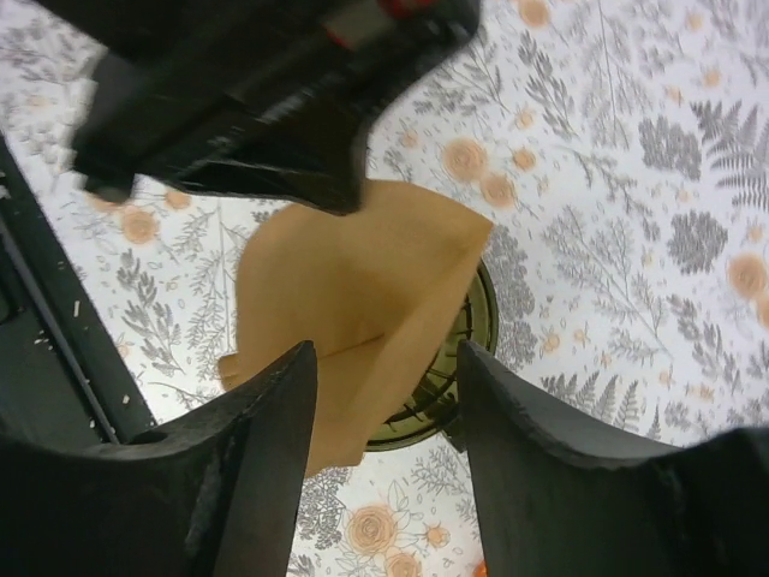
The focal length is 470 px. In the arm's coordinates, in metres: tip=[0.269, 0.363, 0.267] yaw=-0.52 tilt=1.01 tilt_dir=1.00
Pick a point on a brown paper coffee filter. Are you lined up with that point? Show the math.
Brown paper coffee filter: pixel (369, 283)
Going straight down, the gripper lands at: (373, 356)
Error right in the picture ≈ -0.002 m
Error up in the picture ≈ 0.033 m
Picture right, in the arm's axes = (cos(yaw), sin(yaw)) = (cos(-0.52), sin(-0.52)) = (0.868, -0.497)
Picture up, in the arm's axes = (-sin(yaw), cos(yaw)) = (0.497, 0.868)
Move = error right × picture right + error up × picture up = -0.002 × (0.868, -0.497) + 0.033 × (0.497, 0.868) = (0.015, 0.030) m
Goal = tip + move = (0.269, 0.363) + (0.015, 0.030) = (0.284, 0.393) m
Length of the move = √(0.015² + 0.030²) = 0.034 m
Lined up (within 0.02 m)? 0.034 ≥ 0.02, so no
